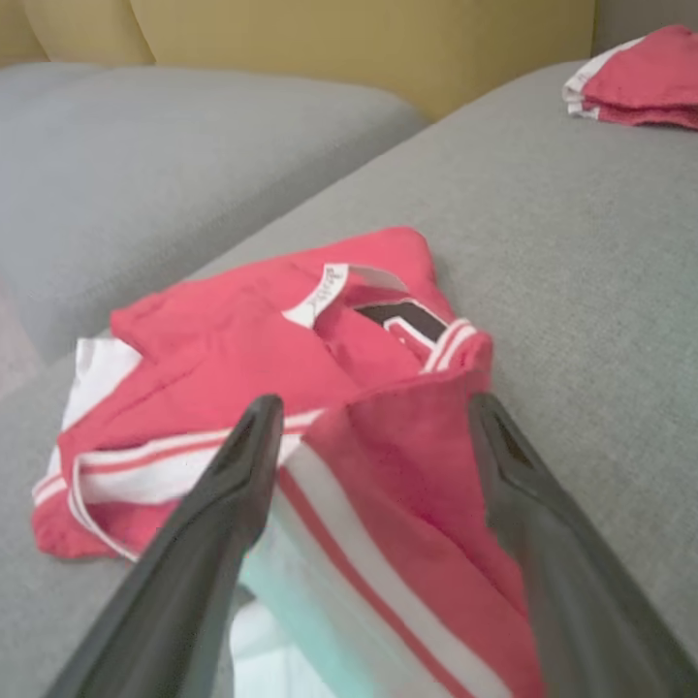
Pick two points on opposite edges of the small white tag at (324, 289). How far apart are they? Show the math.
True span ≈ 3.5 cm
Edges: (295, 322), (347, 265)
Span in pixels = √((347 − 295)² + (322 − 265)²) = 77 px
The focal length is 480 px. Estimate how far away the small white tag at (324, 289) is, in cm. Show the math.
Distance = focal length × true span ÷ span in pixels = 480 × 3.5 ÷ 77 = 21.8 cm
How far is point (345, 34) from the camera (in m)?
0.708
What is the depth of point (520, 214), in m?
0.291
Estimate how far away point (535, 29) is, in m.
0.625
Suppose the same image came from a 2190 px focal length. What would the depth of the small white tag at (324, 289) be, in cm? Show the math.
Distance = focal length × true span ÷ span in pixels = 2190 × 3.5 ÷ 77 = 99.5 cm
